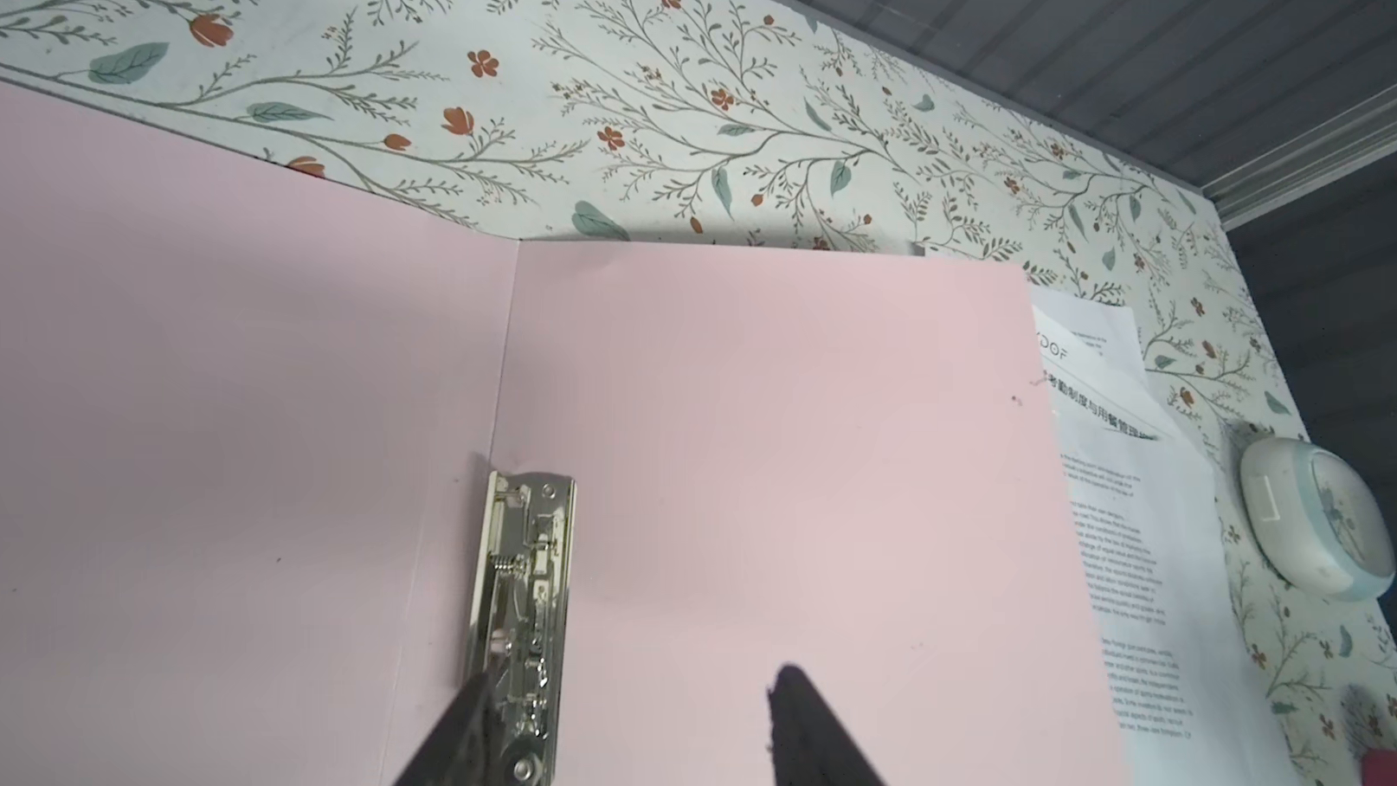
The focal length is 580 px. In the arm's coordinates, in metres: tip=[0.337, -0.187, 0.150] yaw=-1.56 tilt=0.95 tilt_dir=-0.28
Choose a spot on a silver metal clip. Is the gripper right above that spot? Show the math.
Silver metal clip: pixel (520, 594)
Going straight down, the gripper lands at: (488, 680)
Offset right in the picture ≈ 0.006 m
Offset up in the picture ≈ 0.027 m
Picture right, in the arm's axes = (cos(yaw), sin(yaw)) = (cos(-1.56), sin(-1.56)) = (0.011, -1.000)
Picture up, in the arm's axes = (-sin(yaw), cos(yaw)) = (1.000, 0.011)
Move = offset right × picture right + offset up × picture up = 0.006 × (0.011, -1.000) + 0.027 × (1.000, 0.011) = (0.027, -0.006) m
New position = tip + move = (0.337, -0.187) + (0.027, -0.006) = (0.364, -0.193) m
Distance to move = √(0.027² + (-0.006)²) = 0.028 m
Lined up (within 0.02 m)? 0.028 ≥ 0.02, so no
